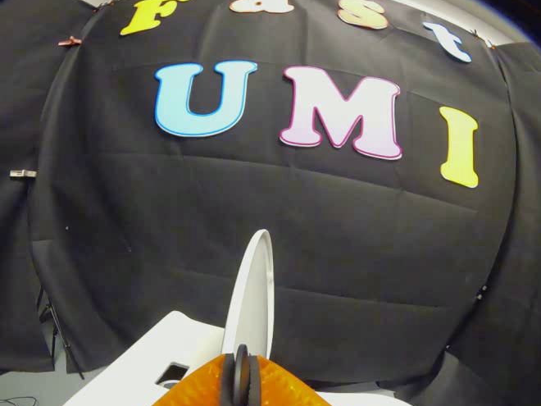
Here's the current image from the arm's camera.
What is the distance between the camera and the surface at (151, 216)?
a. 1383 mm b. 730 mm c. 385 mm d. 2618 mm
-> b
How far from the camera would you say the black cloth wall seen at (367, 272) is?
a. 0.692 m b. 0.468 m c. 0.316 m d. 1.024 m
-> a
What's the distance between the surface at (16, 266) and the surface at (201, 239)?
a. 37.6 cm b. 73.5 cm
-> b
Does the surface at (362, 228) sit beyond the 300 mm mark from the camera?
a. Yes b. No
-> a
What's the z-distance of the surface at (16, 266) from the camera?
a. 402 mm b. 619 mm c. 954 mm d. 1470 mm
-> b
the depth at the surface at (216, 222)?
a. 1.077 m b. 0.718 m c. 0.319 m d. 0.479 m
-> b
